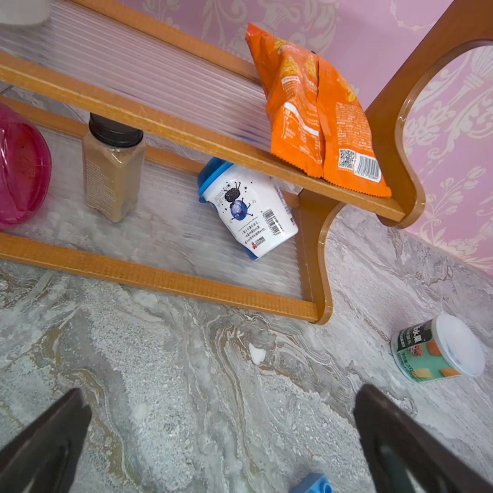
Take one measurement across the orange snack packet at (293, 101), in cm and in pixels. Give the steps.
Real span: about 11.4 cm
Edge pixels: (279, 39), (310, 175)
Span in pixels = sqrt((310 - 279)^2 + (175 - 39)^2) = 139 px
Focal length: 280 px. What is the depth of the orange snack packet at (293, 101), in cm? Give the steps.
Distance = focal length * real span / span in pixels = 280 * 11.4 / 139 = 23.0 cm
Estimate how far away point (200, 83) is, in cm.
24.5
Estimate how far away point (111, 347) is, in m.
0.245
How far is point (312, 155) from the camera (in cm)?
21.4
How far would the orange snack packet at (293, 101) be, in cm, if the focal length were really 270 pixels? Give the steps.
Distance = focal length * real span / span in pixels = 270 * 11.4 / 139 = 22.1 cm
